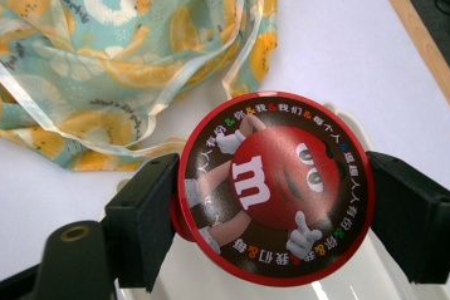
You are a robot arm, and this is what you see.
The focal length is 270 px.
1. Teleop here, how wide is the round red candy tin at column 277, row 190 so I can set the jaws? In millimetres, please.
Around 63 mm, I'd say.
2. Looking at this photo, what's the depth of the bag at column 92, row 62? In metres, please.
The depth is 0.155 m.
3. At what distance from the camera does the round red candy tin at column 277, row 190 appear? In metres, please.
I'd say 0.087 m.
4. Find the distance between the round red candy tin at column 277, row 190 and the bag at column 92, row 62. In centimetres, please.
My estimate is 13.5 cm.
